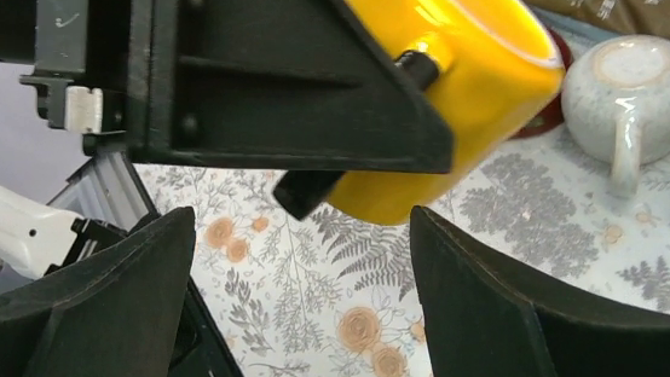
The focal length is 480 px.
> Camera distance of the white speckled mug in millimeters? Just the number.
349
> What left-right shift would put the TCP in line with the white speckled mug in millimeters? Just the number. Use signs: + is right.
240
